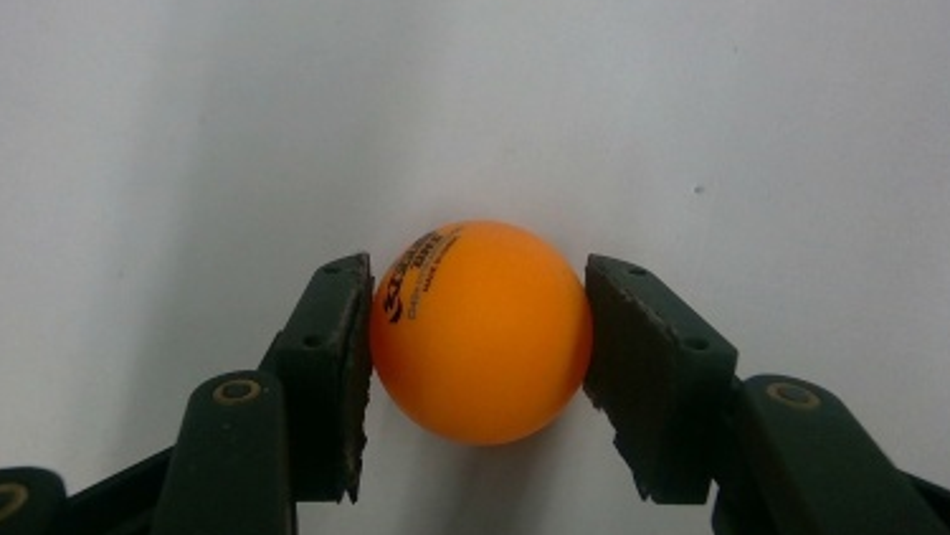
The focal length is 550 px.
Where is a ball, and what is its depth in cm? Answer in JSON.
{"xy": [480, 330], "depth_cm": 7.5}
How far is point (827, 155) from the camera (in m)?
0.117
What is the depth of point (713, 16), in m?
0.121
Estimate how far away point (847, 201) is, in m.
0.117
